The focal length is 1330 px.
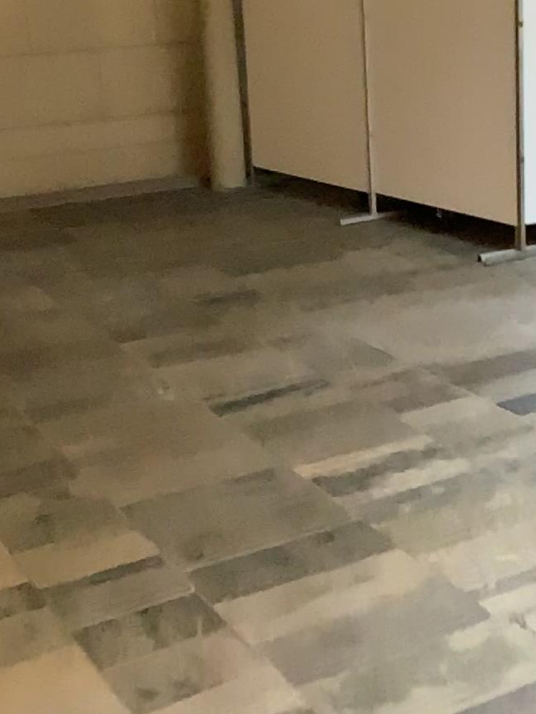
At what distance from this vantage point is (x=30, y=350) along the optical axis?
16.5 feet

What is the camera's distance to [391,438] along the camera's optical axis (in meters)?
3.99

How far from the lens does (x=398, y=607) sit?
300cm

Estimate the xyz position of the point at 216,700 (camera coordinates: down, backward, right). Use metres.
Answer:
(0.68, -2.70, -0.10)

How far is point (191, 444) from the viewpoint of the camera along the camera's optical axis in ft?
13.3

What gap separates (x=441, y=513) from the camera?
3464mm

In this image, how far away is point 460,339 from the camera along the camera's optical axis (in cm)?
481

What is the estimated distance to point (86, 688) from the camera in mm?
2783

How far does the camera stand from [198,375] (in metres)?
4.65

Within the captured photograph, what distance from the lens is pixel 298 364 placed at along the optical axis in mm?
4698
